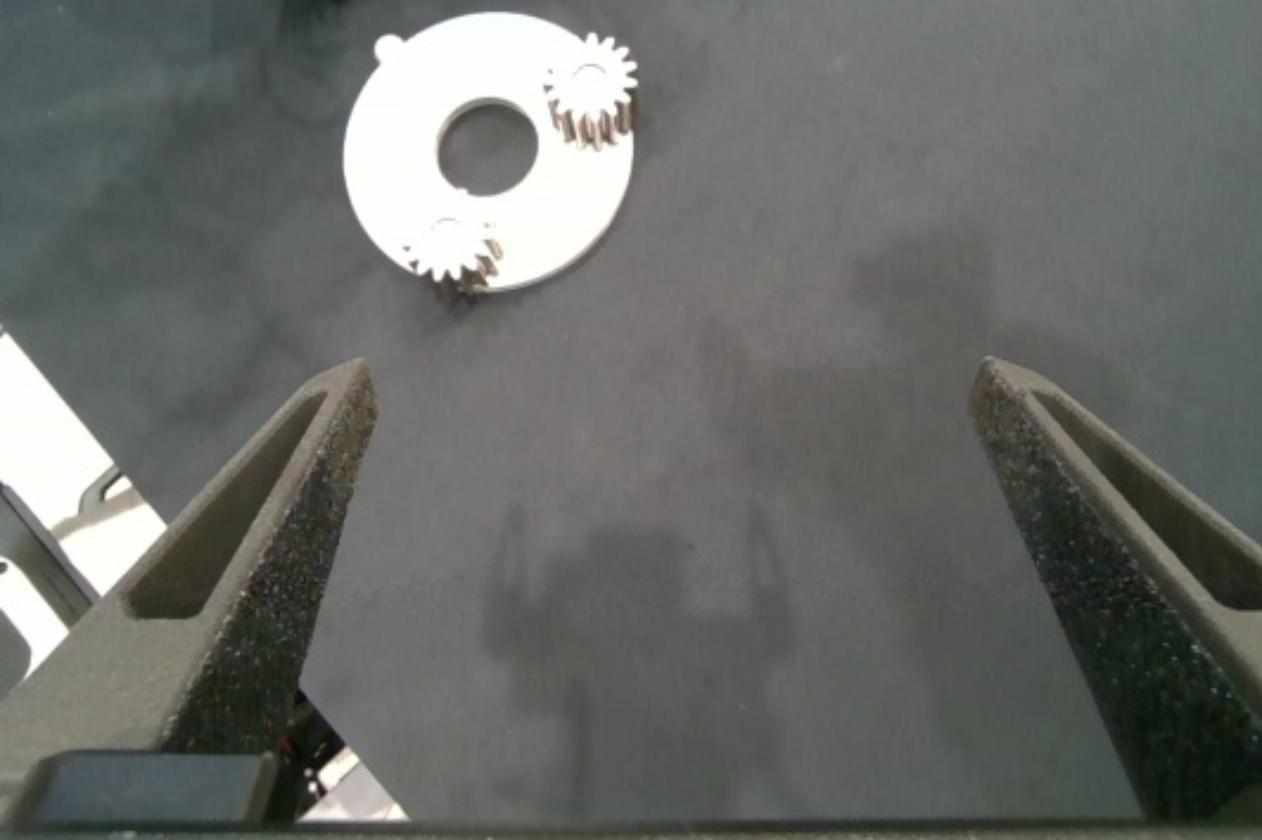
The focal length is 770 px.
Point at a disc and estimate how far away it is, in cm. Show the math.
Location: (402, 193)
Opposite edges: (354, 112), (627, 184)
Size in pixels = √((627 − 354)² + (184 − 112)²) = 282 px
True size ≈ 13.6 cm
Distance from the camera = focal length × true size ÷ size in pixels = 770 × 13.6 ÷ 282 = 37.1 cm
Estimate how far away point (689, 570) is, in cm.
33.7
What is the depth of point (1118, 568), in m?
0.09
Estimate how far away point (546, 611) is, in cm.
33.9
